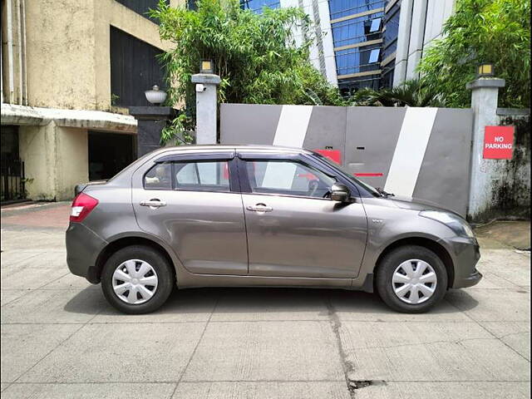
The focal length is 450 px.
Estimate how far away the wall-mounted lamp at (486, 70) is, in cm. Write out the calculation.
Edges: (477, 70), (493, 70)
True size ≈ 31.0 cm
Size in pixels = 493 − 477 = 16 px
Depth = focal length × true size / size in pixels = 450 × 31.0 / 16 = 871.9 cm
